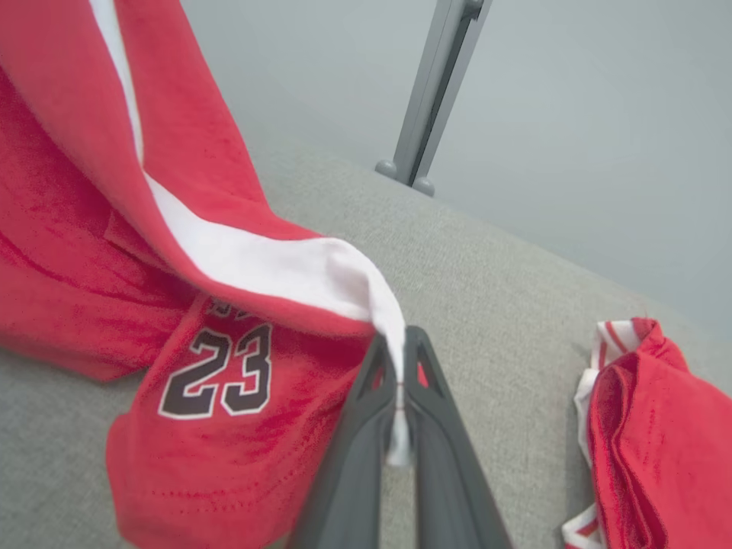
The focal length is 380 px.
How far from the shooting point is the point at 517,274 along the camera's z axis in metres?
0.28

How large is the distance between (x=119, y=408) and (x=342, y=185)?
22.1 centimetres

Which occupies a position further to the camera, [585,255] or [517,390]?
[585,255]

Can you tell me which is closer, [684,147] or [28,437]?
[28,437]

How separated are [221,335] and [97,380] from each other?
0.05 meters

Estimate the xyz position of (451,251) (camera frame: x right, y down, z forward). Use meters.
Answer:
(0.062, -0.017, 0.274)

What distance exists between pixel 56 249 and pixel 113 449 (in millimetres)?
79

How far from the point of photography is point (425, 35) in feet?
1.81

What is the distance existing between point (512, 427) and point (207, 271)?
0.14 meters

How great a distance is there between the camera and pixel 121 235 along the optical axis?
149mm

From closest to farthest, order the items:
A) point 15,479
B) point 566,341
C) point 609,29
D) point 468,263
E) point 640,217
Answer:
point 15,479 → point 566,341 → point 468,263 → point 609,29 → point 640,217

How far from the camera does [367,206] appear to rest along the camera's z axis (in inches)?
11.47

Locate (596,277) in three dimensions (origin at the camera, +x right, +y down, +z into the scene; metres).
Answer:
(0.205, 0.003, 0.321)

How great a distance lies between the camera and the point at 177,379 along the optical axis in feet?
0.44

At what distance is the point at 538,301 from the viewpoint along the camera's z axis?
0.831 feet

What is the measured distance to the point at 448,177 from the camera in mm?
646

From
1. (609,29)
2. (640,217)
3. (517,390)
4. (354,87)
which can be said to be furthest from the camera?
(354,87)

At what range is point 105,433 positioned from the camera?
12.9cm

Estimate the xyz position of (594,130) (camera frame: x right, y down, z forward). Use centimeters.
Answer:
(32.0, -20.2, 52.1)

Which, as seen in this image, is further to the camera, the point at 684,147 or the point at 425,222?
the point at 684,147

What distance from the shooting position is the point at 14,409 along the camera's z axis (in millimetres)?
128

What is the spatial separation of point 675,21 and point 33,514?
2.209 feet

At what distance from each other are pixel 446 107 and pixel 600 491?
571 mm
